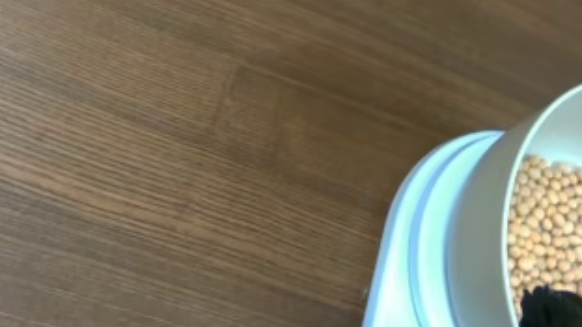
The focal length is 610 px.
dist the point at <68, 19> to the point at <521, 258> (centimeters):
25.4
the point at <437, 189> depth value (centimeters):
30.6
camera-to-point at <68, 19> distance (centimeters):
29.2
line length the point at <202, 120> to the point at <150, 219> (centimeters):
5.7
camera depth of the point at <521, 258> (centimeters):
30.9
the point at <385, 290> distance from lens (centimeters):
30.7
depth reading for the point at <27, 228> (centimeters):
26.9
